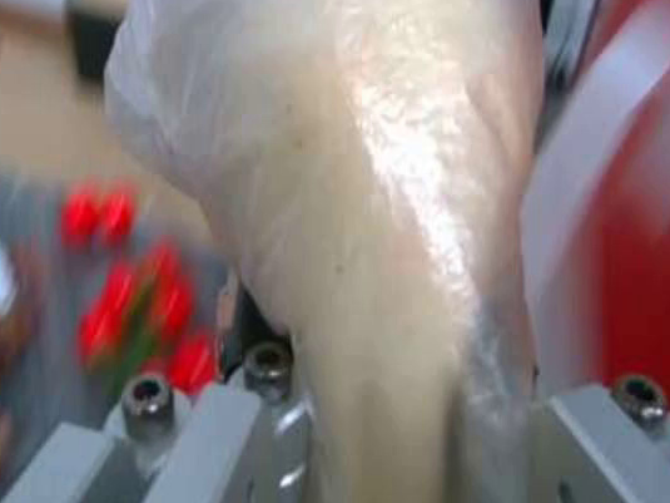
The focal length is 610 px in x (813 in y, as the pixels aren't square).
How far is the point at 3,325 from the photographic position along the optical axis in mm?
347

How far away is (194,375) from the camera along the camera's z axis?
35.9cm

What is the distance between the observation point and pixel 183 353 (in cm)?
37.0

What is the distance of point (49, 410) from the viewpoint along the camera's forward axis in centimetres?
33.0

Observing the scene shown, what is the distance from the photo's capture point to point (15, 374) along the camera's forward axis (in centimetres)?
33.8

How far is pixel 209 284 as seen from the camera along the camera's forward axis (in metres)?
0.413

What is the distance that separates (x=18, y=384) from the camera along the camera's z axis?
1.095ft

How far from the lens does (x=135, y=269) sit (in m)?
0.412
